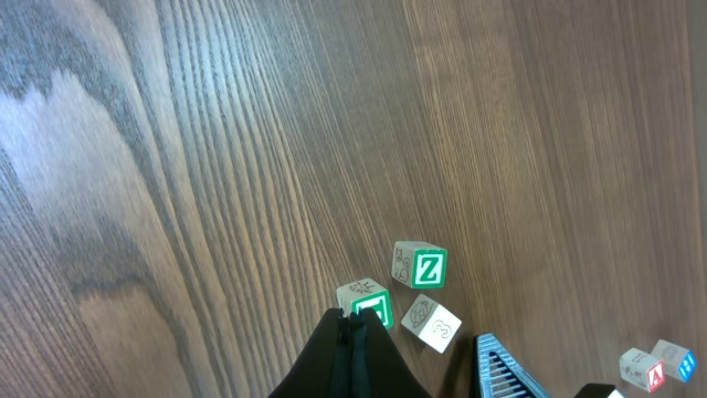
<question>Distance the end effector must still advance to draw even with the pale whitish block seen at (433, 324)?</question>
<answer>13.4 cm</answer>
<question>Determine if the pale whitish block seen at (433, 324) is positioned left of the end effector.</question>
<answer>no</answer>
<question>How big is the gap between the gripper tips and the green-faced cube seen at (361, 294)?</question>
<answer>16.4 cm</answer>
